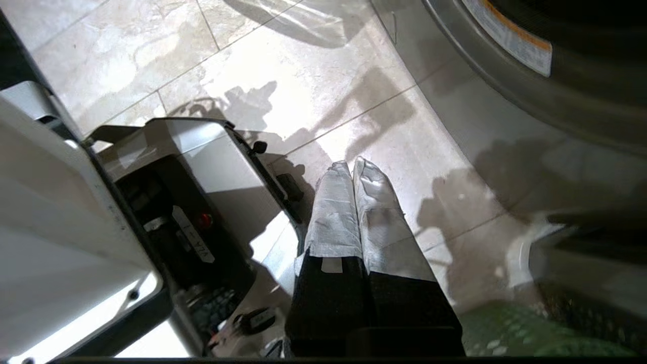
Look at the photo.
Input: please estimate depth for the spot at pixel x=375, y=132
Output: About 740 millimeters.
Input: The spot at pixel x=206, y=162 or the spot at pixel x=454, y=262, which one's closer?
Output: The spot at pixel x=206, y=162 sits closer.
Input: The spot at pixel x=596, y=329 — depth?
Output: 457 millimeters.
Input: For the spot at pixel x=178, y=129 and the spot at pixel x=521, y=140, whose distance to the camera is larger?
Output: Farther: the spot at pixel x=178, y=129
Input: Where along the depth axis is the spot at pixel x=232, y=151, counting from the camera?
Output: Estimated at 539 millimeters.
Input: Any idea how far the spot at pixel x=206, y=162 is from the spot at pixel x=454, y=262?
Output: The distance is about 526 millimeters.
